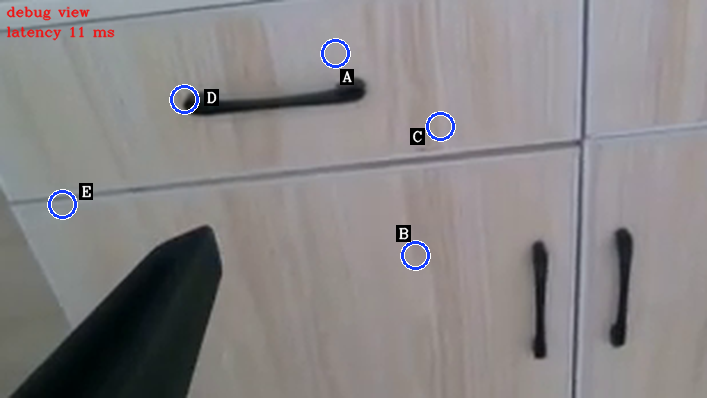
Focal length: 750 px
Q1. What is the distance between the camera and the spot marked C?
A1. ~0.490 m

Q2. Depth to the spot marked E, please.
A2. ~0.531 m

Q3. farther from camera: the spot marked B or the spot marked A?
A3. The spot marked B

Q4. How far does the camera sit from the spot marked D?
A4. ~0.482 m

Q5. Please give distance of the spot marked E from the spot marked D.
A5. ~0.122 m

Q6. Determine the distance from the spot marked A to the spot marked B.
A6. ~0.163 m

